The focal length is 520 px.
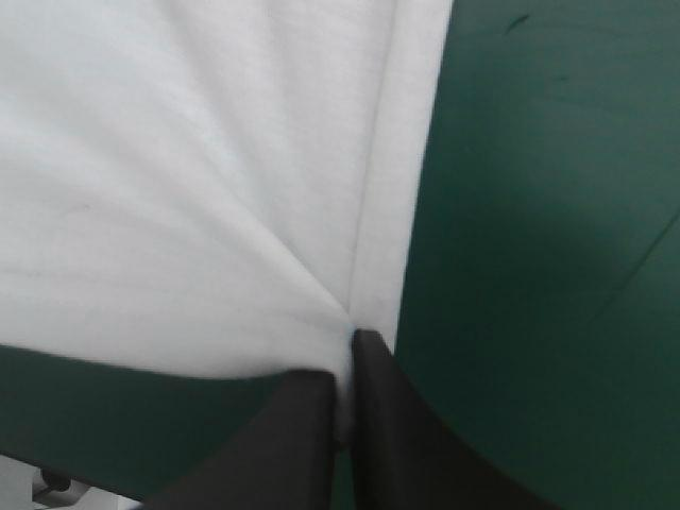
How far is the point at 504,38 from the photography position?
0.12 metres

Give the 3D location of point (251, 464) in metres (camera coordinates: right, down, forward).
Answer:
(-0.011, 0.030, 0.068)

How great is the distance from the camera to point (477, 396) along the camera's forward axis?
5.87 inches

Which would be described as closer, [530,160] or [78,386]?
[530,160]

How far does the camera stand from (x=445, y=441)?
76 millimetres

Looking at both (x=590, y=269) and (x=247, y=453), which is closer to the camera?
(x=247, y=453)

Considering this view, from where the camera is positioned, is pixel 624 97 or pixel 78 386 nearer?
pixel 624 97

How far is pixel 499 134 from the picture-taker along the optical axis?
13.0cm

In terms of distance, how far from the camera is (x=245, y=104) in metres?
0.14

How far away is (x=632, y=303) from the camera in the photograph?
0.439 ft

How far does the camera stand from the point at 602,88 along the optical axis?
0.404ft

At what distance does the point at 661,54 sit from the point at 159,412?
0.17 meters

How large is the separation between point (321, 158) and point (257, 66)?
2.9 cm

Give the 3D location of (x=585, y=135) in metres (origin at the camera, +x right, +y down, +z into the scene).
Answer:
(0.059, -0.023, 0.126)

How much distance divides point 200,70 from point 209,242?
1.82 inches

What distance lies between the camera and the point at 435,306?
145 millimetres

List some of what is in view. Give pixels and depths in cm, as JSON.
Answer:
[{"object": "T-shirt", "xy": [201, 201], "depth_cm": 14.3}]

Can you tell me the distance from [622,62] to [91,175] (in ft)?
0.45
